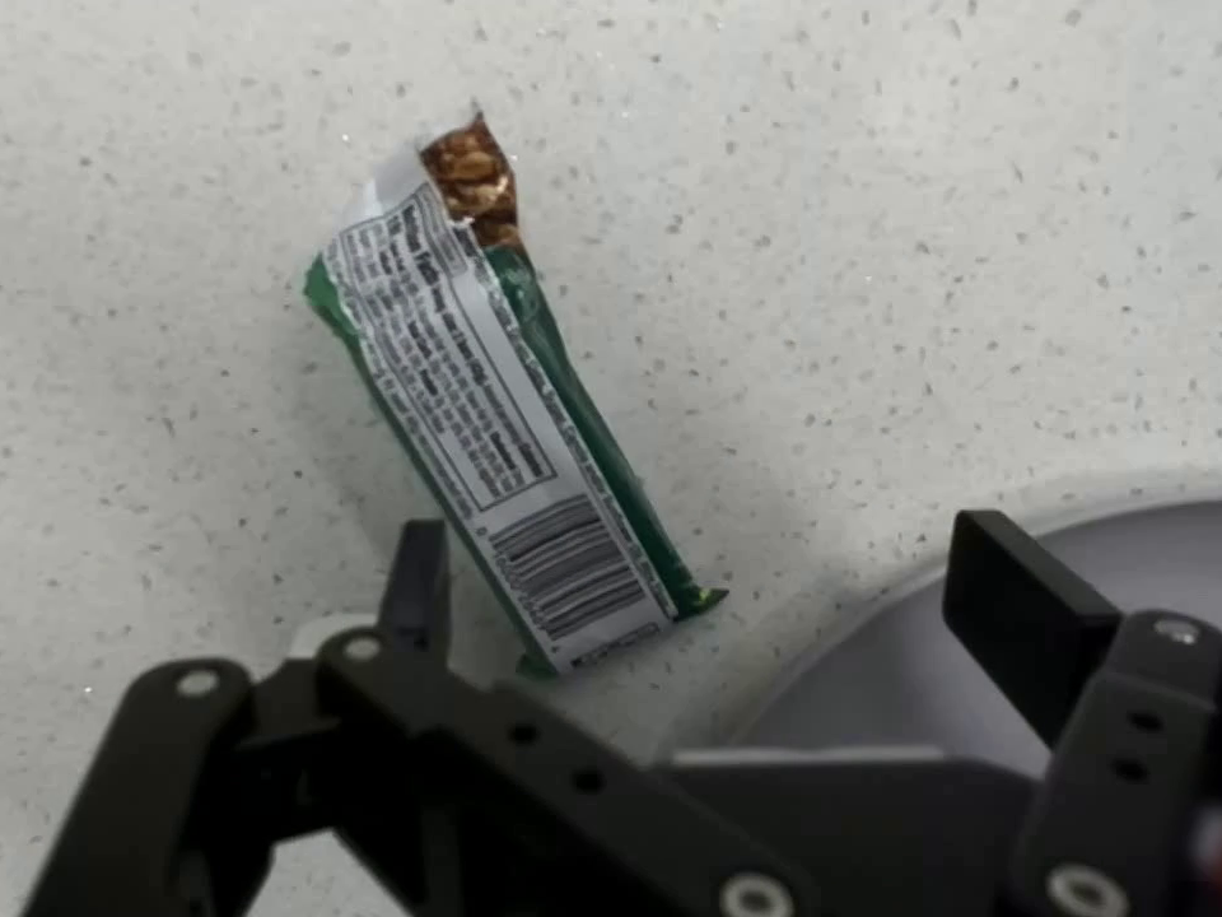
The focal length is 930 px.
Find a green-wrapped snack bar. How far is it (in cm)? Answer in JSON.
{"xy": [421, 282], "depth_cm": 19.2}
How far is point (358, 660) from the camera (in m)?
0.109
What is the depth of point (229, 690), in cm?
10.6
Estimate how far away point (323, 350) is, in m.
0.215
